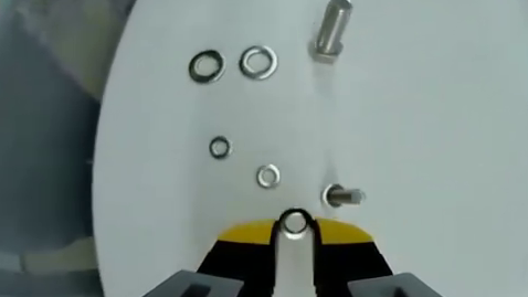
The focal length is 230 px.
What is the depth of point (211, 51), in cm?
21.1
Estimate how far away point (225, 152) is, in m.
0.184
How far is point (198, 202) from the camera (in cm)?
17.0
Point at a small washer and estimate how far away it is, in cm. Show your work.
Pixel: (255, 51)
Edge pixels: (240, 62), (276, 62)
Apparent size = 276 - 240 = 36 px
True size: about 3.4 cm
Depth = focal length * true size / apparent size = 230 * 3.4 / 36 = 21.7 cm
